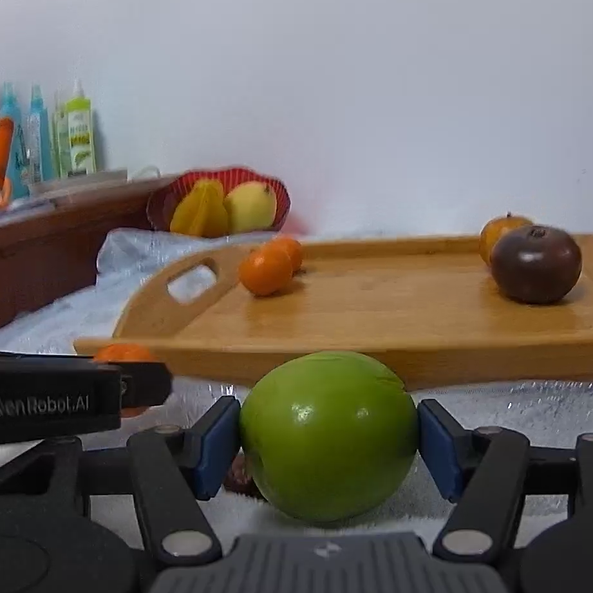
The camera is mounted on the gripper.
Q: Moving the green apple at pixel x=329, y=424 toward the dark purple fruit at pixel x=536, y=261: is that a move to the left or to the right in this view?
A: right
Q: Estimate the width of the green apple at pixel x=329, y=424: is it below 2 cm?
A: no
Q: Is the green apple at pixel x=329, y=424 located up or down from the dark purple fruit at pixel x=536, y=261, as seen in the picture?
A: down
Q: The dark purple fruit at pixel x=536, y=261 is where the green apple at pixel x=329, y=424 needs to go. Does it have to move closer to the camera or farther from the camera?
A: farther
